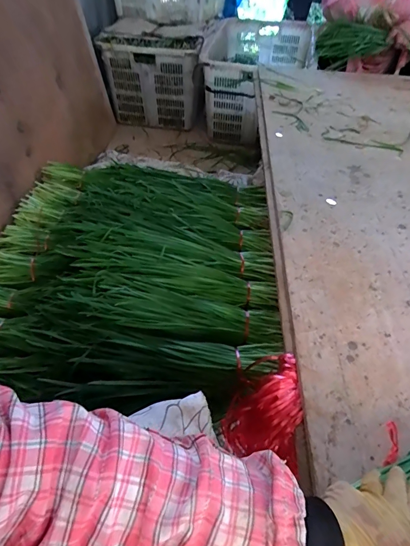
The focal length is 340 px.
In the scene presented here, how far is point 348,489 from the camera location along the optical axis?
308 mm

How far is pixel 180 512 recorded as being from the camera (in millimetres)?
220

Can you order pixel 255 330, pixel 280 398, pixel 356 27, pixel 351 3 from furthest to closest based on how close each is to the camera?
1. pixel 351 3
2. pixel 356 27
3. pixel 255 330
4. pixel 280 398

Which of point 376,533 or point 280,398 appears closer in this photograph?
point 376,533

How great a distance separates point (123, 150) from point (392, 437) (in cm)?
148.1

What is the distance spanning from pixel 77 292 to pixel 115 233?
16.5 cm

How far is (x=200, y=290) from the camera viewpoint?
2.312ft

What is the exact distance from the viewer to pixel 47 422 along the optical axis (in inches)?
8.92

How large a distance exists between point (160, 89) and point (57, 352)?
1.313 m

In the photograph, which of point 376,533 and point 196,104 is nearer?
point 376,533

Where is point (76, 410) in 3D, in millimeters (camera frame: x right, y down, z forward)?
(-91, 98, 243)

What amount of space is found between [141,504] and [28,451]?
8.0cm

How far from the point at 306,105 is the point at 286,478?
1.024 m

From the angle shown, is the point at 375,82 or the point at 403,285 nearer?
the point at 403,285

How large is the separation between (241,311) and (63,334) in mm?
345

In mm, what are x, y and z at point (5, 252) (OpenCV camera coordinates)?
(-477, -48, 817)

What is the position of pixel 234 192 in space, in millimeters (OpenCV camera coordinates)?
(85, -238, 1010)

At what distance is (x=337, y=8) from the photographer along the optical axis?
1326 mm

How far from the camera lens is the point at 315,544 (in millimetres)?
248

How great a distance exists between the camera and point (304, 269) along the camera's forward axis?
58.8 cm

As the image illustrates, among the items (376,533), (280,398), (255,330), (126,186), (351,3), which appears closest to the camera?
(376,533)

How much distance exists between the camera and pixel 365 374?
46.7cm

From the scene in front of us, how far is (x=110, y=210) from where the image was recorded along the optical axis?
2.712 ft
